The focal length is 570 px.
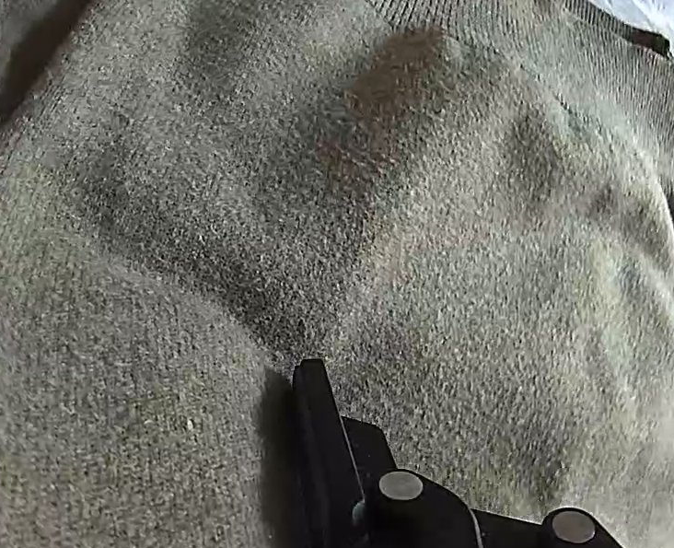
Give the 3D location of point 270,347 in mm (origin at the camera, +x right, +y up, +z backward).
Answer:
(-15, -17, -128)

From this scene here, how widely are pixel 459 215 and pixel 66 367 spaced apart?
4.65 inches

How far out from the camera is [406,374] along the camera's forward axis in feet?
0.49

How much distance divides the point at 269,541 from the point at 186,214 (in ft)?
0.24

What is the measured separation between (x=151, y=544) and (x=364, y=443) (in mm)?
42

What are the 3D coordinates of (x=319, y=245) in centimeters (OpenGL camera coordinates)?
(-0.4, 0.7, -14.0)

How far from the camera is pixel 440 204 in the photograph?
0.16m

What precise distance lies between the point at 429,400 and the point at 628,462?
4.13 inches

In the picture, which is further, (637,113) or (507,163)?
(637,113)

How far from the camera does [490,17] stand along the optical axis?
210 millimetres

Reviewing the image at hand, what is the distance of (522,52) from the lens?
0.712 feet

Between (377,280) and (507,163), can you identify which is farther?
(507,163)

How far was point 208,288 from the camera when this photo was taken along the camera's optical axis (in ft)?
0.41

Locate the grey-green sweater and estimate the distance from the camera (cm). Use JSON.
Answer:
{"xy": [325, 202], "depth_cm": 14.4}

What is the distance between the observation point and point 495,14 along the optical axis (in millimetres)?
213

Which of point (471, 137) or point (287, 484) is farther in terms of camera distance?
point (471, 137)

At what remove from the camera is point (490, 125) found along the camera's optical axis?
17.9cm

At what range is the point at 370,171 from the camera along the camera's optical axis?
0.15 m
